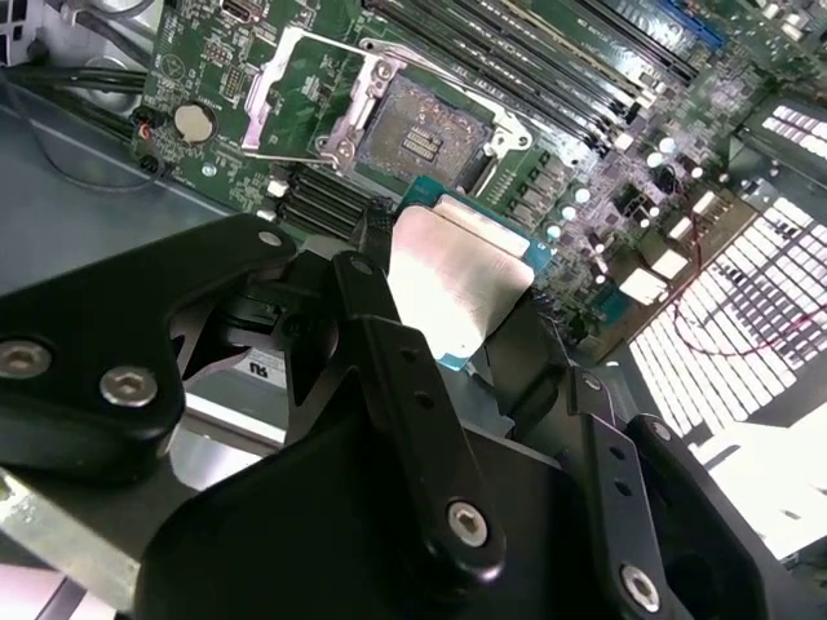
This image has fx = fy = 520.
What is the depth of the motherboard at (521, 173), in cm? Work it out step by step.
True size ≈ 31.5 cm
Endpoints: (169, 173), (726, 173)
Size in pixels = 726 - 169 = 557 px
Distance = focal length × true size / size in pixels = 520 × 31.5 / 557 = 29.4 cm
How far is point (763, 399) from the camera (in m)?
0.215
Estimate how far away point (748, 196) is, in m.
0.263
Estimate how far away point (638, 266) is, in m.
0.291
